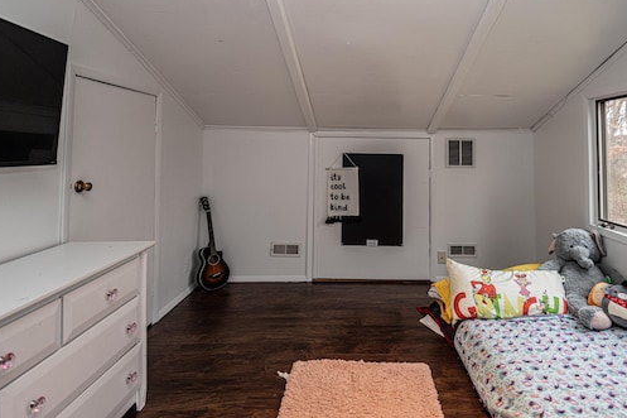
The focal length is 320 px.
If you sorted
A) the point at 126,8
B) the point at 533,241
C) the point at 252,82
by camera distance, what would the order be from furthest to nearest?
1. the point at 533,241
2. the point at 252,82
3. the point at 126,8

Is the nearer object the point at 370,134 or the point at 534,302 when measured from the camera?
the point at 534,302

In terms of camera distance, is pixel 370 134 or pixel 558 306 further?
pixel 370 134

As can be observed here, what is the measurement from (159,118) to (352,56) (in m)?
1.57

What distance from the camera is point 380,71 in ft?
7.89

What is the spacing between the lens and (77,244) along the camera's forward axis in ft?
5.76

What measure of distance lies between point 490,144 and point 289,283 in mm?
2572

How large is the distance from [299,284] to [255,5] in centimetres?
253

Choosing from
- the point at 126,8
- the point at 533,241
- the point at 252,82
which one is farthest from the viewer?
the point at 533,241

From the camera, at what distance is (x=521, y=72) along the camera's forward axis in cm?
234

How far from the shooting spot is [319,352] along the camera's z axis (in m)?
2.16

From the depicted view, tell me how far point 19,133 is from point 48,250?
579mm

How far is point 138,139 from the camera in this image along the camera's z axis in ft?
7.78

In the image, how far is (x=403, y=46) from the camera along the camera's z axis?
212cm

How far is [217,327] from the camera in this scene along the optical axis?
2.51 meters

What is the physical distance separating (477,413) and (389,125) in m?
2.50

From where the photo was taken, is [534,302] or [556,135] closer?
[534,302]

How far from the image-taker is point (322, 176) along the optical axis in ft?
11.3

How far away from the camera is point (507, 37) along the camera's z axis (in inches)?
78.5

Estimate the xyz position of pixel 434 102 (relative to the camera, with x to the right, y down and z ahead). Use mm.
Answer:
(1082, -947, 2798)

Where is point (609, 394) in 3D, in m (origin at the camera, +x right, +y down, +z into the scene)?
(1.23, 0.77, 1.34)

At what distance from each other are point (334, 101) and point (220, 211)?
1667 mm

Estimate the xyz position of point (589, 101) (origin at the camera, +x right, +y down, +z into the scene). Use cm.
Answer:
(214, -83, 239)
